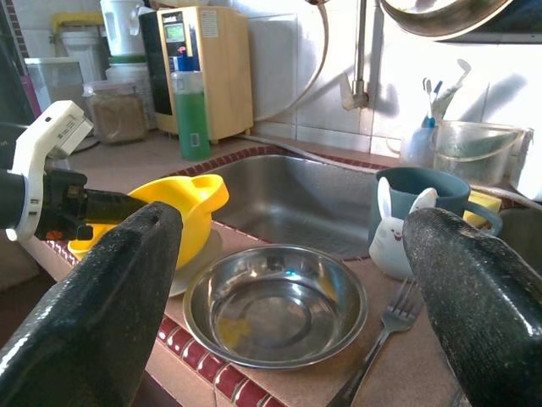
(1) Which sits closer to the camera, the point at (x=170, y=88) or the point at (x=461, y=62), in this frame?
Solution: the point at (x=461, y=62)
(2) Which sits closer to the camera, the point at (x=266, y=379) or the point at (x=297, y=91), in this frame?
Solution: the point at (x=266, y=379)
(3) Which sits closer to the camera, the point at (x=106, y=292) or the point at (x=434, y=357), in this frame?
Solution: the point at (x=106, y=292)
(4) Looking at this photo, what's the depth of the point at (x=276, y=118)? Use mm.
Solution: 862 millimetres
